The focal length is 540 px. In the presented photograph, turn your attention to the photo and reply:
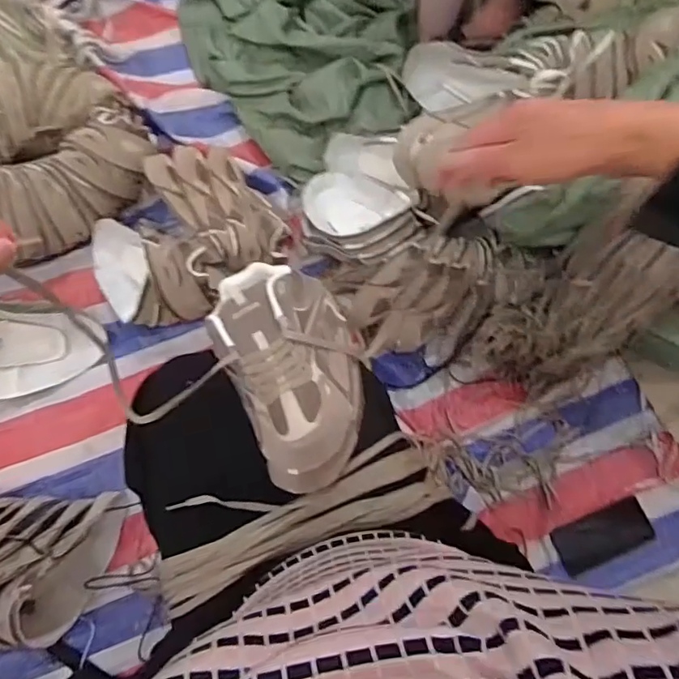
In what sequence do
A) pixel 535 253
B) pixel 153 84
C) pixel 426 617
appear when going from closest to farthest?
pixel 426 617
pixel 535 253
pixel 153 84

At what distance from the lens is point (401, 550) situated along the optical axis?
0.447 metres

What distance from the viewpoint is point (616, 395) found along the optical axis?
3.071 feet

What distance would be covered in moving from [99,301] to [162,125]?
37.6 cm

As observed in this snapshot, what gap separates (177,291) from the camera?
2.881ft

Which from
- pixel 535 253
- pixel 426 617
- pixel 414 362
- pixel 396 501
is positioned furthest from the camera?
pixel 414 362

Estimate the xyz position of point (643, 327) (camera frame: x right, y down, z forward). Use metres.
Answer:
(0.454, -0.018, 0.808)

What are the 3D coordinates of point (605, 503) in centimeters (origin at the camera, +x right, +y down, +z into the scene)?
(43.8, 27.0, 89.0)

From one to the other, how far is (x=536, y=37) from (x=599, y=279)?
404 millimetres

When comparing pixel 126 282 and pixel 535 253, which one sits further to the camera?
pixel 126 282

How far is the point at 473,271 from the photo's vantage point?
0.886 meters

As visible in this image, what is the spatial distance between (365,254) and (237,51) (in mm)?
563

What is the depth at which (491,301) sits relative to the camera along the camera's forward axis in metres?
0.879

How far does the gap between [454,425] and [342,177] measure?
0.521 meters

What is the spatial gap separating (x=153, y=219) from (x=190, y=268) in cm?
21.5

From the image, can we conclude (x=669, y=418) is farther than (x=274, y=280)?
Yes

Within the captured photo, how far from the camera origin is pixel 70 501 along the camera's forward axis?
0.834m

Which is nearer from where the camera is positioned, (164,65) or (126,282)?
(126,282)

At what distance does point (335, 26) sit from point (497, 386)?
0.840m

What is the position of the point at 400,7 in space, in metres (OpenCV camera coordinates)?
(0.132, -0.715, 1.167)

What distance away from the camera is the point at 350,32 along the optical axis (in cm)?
116.9

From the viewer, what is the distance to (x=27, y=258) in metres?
0.980

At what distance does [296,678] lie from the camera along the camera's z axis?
0.247 m
